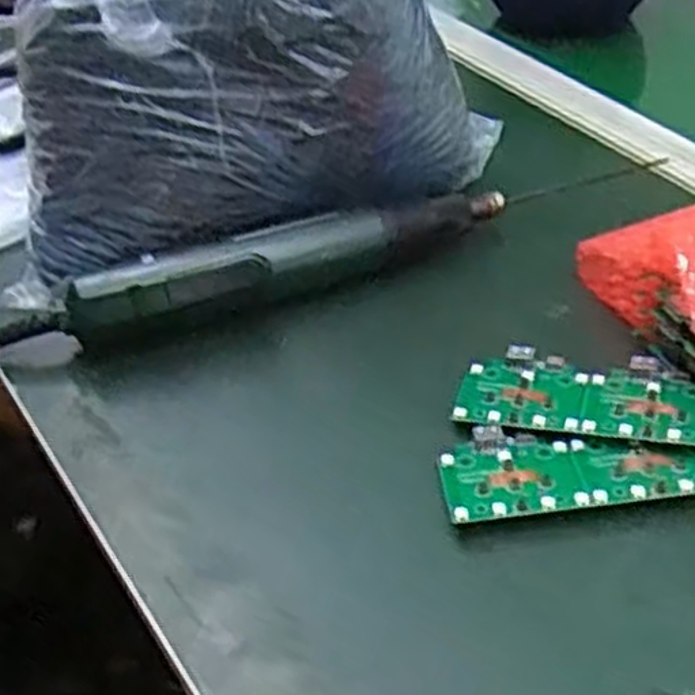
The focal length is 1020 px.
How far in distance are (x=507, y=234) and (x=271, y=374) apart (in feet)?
0.530

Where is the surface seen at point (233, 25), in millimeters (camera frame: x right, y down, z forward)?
(-57, -162, 519)

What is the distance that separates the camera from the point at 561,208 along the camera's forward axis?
0.574 m

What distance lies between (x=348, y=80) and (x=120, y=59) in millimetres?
119

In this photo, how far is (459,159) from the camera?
2.012ft

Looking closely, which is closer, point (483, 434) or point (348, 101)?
point (483, 434)

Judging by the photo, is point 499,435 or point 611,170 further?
point 611,170

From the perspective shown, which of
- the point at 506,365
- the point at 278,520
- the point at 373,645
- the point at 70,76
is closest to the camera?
the point at 373,645

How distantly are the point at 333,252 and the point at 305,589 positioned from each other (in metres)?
0.195

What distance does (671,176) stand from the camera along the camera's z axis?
1.992 ft

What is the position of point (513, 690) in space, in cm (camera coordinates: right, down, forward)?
(6.2, 12.8, 37.6)

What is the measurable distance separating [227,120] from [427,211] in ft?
0.393

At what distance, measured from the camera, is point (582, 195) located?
58.2cm

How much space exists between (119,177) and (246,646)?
0.889 feet

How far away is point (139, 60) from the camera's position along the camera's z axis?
0.529 m

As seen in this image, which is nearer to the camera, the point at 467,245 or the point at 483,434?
the point at 483,434

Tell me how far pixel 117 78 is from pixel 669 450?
0.337 m

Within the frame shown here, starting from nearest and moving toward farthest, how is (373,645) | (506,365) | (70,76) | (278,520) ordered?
(373,645), (278,520), (506,365), (70,76)

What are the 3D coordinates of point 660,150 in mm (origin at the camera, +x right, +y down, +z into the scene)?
(197, -124, 637)

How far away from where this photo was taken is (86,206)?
562 millimetres

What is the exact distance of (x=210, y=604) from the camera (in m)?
0.413

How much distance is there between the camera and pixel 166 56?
0.528 m

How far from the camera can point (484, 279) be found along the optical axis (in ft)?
1.805
